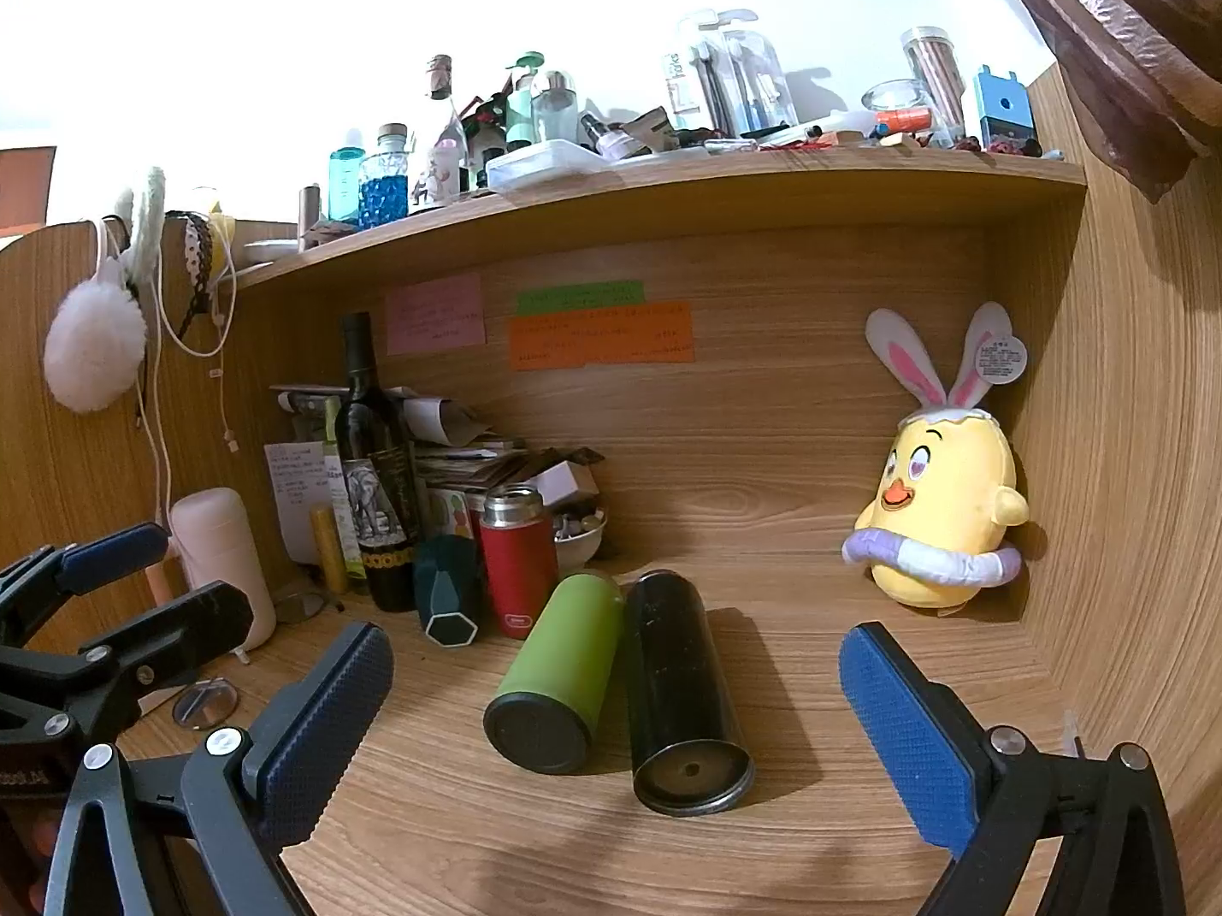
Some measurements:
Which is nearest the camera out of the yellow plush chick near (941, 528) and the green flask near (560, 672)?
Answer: green flask
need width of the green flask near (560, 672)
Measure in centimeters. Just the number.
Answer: 6.1
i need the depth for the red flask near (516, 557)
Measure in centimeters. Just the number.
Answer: 41.3
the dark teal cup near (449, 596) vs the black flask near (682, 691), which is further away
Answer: dark teal cup
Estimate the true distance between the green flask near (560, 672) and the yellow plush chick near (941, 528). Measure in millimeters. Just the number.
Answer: 302
